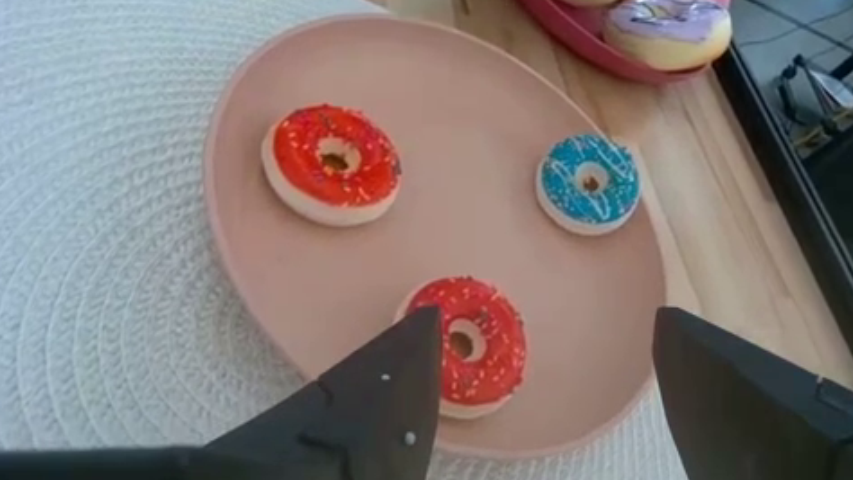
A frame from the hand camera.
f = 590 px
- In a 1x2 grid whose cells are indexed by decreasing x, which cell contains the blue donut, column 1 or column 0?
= column 0
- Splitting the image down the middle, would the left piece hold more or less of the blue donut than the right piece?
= less
